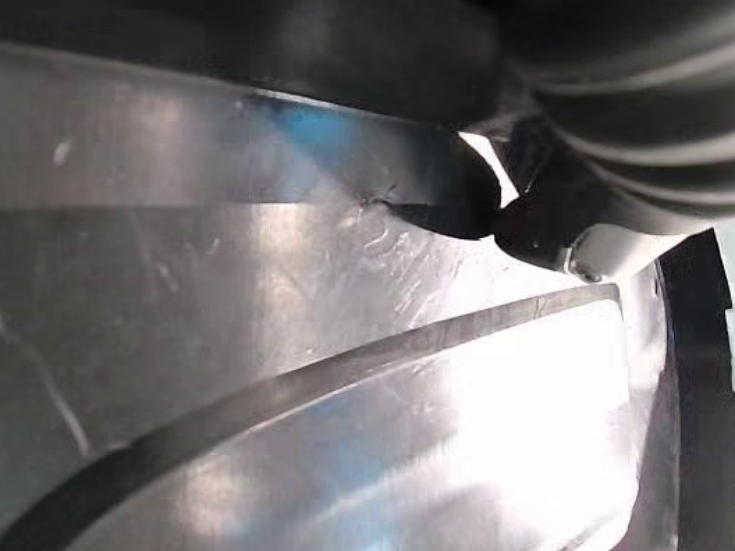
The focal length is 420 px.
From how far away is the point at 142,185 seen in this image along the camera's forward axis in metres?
0.070

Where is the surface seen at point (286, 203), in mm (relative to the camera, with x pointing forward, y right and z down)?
(83, -16, -14)

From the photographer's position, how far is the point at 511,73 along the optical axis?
72 mm

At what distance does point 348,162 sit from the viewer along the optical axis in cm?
8.9

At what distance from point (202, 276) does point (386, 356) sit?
45 millimetres

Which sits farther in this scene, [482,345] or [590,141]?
[482,345]

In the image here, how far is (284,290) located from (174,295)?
1.9cm

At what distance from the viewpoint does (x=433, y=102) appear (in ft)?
0.278

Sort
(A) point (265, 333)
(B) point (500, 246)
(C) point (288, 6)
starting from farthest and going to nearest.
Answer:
(B) point (500, 246)
(A) point (265, 333)
(C) point (288, 6)

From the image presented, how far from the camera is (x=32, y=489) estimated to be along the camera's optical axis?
0.065 m

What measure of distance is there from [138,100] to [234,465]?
0.211 feet

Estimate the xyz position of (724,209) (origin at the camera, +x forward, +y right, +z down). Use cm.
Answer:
(7.0, 6.2, -1.1)

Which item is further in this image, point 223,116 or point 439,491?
point 439,491

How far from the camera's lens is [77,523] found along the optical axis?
6.8 cm

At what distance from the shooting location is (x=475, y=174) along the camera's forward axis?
4.21 inches

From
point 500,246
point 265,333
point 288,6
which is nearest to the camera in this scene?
point 288,6

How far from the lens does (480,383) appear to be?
11.7 cm

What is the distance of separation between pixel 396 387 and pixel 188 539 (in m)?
0.049

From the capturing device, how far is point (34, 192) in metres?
0.063

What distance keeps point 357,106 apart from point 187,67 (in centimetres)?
3.2

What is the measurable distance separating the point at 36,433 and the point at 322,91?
71 mm

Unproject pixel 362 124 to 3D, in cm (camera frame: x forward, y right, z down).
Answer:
(8.9, -0.1, -3.2)

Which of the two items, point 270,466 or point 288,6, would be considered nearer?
point 288,6
